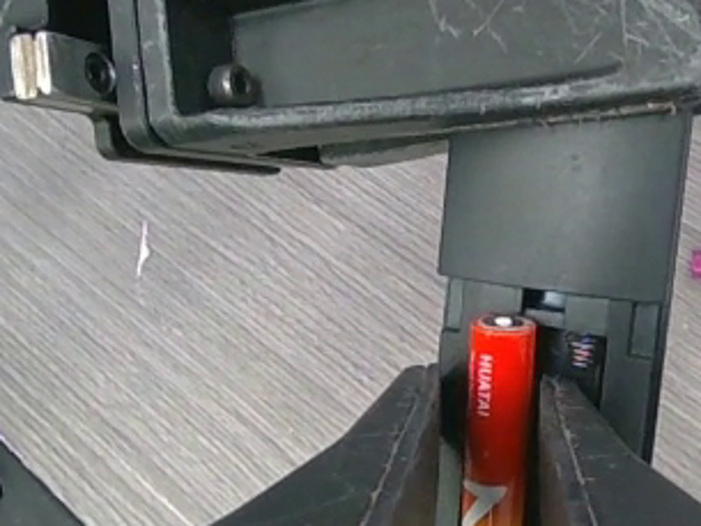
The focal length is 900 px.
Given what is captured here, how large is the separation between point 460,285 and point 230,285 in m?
0.244

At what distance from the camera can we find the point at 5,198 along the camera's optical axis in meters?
0.435

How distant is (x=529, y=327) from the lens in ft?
0.452

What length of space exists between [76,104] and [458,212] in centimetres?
5.9

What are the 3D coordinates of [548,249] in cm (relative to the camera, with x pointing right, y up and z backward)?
(3.1, 0.2, -13.6)

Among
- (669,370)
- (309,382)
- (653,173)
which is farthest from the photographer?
(309,382)

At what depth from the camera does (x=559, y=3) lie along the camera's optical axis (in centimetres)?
12.6

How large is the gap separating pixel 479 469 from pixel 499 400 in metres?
0.012

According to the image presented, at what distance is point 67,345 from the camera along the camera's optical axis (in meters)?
0.402

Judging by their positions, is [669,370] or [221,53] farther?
[669,370]

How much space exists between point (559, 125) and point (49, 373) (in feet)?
1.041

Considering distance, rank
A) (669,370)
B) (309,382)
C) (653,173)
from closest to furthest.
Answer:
1. (653,173)
2. (669,370)
3. (309,382)

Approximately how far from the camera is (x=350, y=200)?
370mm

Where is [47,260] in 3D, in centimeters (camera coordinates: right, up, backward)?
(-12.9, 0.1, -41.7)

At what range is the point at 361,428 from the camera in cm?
11.6

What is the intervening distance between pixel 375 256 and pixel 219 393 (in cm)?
8.3

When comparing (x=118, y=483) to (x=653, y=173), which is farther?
(x=118, y=483)

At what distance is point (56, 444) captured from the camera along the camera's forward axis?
0.392 meters

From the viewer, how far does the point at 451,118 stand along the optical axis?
0.436 feet

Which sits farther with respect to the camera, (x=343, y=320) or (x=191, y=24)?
(x=343, y=320)

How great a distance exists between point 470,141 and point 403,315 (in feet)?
0.692

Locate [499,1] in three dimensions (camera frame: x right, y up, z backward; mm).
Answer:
(22, 38, -130)

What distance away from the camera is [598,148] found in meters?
0.133
